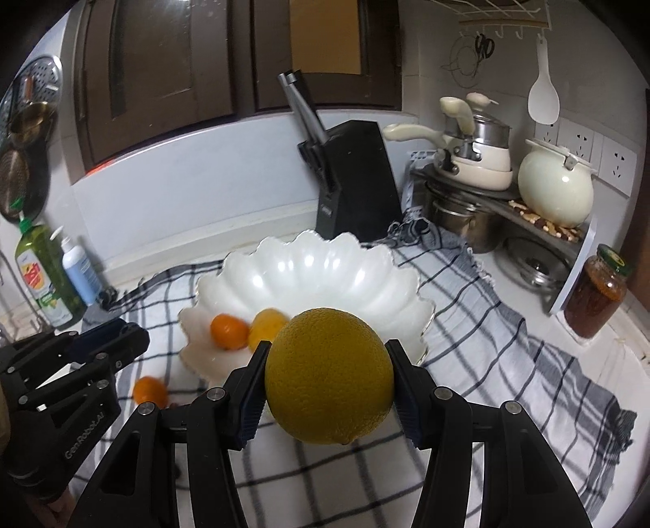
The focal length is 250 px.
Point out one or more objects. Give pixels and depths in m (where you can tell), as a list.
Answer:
- jar (595, 296)
- loose orange (150, 391): 0.208 m
- bowl (308, 275): 0.376 m
- large yellow citrus (329, 379): 0.078 m

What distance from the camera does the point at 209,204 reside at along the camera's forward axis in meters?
0.437

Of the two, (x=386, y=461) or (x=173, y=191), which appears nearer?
(x=386, y=461)

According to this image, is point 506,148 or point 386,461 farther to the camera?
point 506,148

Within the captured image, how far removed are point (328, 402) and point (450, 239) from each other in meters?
0.436

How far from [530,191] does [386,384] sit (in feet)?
1.422

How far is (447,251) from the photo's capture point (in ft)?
1.412

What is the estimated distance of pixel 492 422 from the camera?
59 millimetres

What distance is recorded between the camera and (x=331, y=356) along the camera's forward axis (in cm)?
8.3

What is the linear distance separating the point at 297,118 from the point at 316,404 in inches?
17.11

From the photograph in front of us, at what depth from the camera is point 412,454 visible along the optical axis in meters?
0.188

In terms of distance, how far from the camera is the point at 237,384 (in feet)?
0.260

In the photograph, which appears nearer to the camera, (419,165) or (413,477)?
(413,477)

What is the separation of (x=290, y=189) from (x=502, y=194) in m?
0.421

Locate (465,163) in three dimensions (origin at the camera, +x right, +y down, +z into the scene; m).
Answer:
(0.249, -0.211, 0.373)

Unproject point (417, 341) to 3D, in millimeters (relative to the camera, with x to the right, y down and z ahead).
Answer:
(88, 61, 233)

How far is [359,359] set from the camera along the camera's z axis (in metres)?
0.084

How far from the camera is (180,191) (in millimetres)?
397
